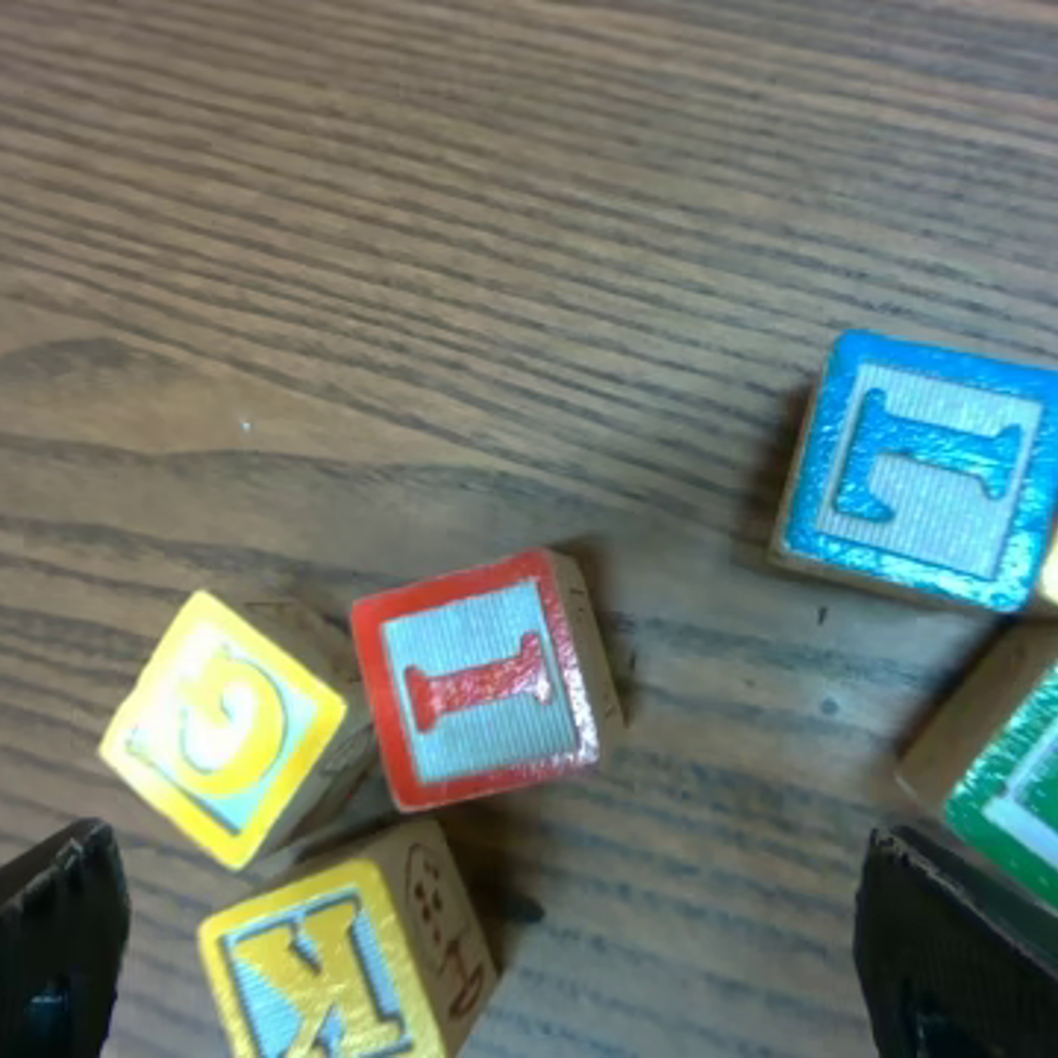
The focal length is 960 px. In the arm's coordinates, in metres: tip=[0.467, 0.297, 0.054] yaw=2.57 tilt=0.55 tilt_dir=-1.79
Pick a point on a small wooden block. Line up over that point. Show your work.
Small wooden block: pixel (489, 689)
Going straight down, the gripper lands at: (535, 809)
Gap right in the image ≈ -0.006 m
Gap up in the image ≈ 0.015 m
Image right, in the arm's axes = (cos(yaw), sin(yaw)) = (cos(2.57), sin(2.57)) = (-0.841, 0.541)
Image up, in the arm's axes = (-sin(yaw), cos(yaw)) = (-0.541, -0.841)
Move = gap right × image right + gap up × image up = -0.006 × (-0.841, 0.541) + 0.015 × (-0.541, -0.841) = (-0.003, -0.016) m
Goal = tip + move = (0.467, 0.297) + (-0.003, -0.016) = (0.464, 0.281) m
Distance to move = √((-0.003)² + (-0.016)²) = 0.016 m
Already lined up (within 0.02 m)? 0.016 < 0.02, so yes
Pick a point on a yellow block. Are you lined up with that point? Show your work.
Yellow block: pixel (230, 718)
Going straight down, the gripper lands at: (535, 809)
Gap right in the image ≈ -0.045 m
Gap up in the image ≈ 0.010 m
Image right, in the arm's axes = (cos(yaw), sin(yaw)) = (cos(2.57), sin(2.57)) = (-0.841, 0.541)
Image up, in the arm's axes = (-sin(yaw), cos(yaw)) = (-0.541, -0.841)
Move = gap right × image right + gap up × image up = -0.045 × (-0.841, 0.541) + 0.010 × (-0.541, -0.841) = (0.032, -0.033) m
Goal = tip + move = (0.467, 0.297) + (0.032, -0.033) = (0.499, 0.264) m
Distance to move = √(0.032² + (-0.033)²) = 0.046 m
Lined up (within 0.02 m)? 0.046 ≥ 0.02, so no
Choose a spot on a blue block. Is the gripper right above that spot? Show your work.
Blue block: pixel (941, 427)
Going straight down, the gripper lands at: (535, 809)
Gap right in the image ≈ 0.051 m
Gap up in the image ≈ 0.048 m
Image right, in the arm's axes = (cos(yaw), sin(yaw)) = (cos(2.57), sin(2.57)) = (-0.841, 0.541)
Image up, in the arm's axes = (-sin(yaw), cos(yaw)) = (-0.541, -0.841)
Move = gap right × image right + gap up × image up = 0.051 × (-0.841, 0.541) + 0.048 × (-0.541, -0.841) = (-0.069, -0.013) m
Goal = tip + move = (0.467, 0.297) + (-0.069, -0.013) = (0.398, 0.284) m
Distance to move = √((-0.069)² + (-0.013)²) = 0.070 m
Lined up (within 0.02 m)? 0.070 ≥ 0.02, so no
